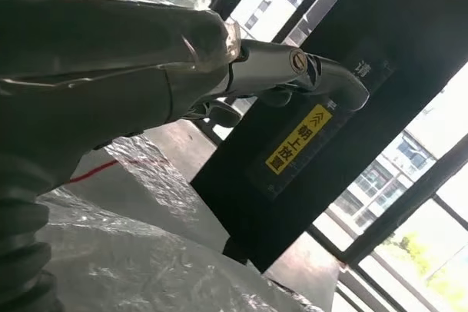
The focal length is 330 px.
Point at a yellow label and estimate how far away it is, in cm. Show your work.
Location: (318, 116)
Edges: (271, 169), (325, 109)
Span in pixels = √((325 - 271)² + (169 - 109)²) = 81 px
True span ≈ 9.4 cm
Depth = focal length · true span / span in pixels = 330 · 9.4 / 81 = 38.3 cm
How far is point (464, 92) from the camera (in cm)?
229.5
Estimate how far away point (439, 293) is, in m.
2.654
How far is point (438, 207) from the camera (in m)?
2.552
